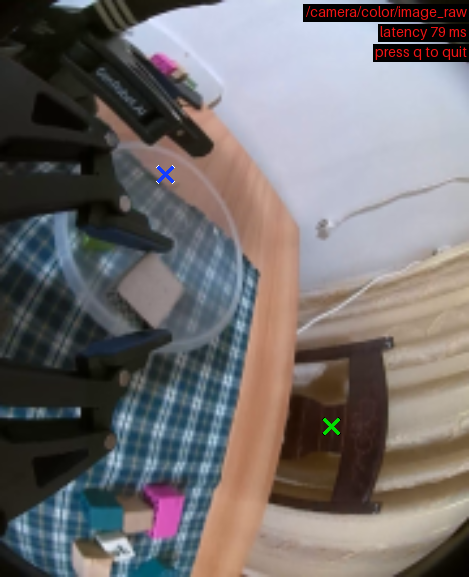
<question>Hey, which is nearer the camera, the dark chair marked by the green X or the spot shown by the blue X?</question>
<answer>the spot shown by the blue X</answer>
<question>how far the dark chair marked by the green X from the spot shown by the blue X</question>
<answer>52.8 cm</answer>
